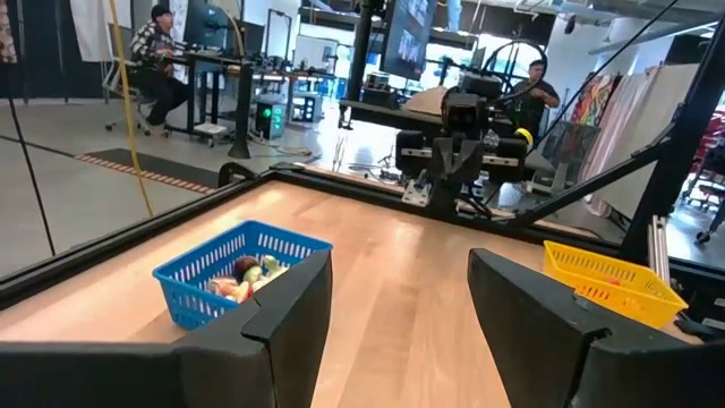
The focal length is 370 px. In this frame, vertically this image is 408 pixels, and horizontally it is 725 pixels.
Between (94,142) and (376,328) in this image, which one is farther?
(94,142)

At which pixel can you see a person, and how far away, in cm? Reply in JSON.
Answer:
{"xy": [153, 57], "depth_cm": 360.7}

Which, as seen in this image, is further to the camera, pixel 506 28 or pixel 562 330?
pixel 506 28

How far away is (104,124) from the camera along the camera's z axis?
13.467ft

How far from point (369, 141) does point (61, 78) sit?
3.66 metres

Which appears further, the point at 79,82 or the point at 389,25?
the point at 79,82

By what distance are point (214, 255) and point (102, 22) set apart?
18.017 ft

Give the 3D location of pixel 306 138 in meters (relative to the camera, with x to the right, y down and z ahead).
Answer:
(-0.761, -0.887, 4.741)

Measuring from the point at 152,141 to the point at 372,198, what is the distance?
12.340 ft

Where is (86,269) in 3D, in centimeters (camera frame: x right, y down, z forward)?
(-29.6, 6.5, 38.7)

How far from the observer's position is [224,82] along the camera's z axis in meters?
4.31

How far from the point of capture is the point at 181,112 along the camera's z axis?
4.07 meters

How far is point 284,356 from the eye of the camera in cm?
6.8

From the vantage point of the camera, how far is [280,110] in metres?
4.51

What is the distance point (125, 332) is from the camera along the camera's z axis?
1.038ft

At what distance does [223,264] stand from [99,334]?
0.412ft

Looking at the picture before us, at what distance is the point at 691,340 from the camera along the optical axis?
474 mm

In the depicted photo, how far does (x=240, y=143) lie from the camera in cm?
375.7
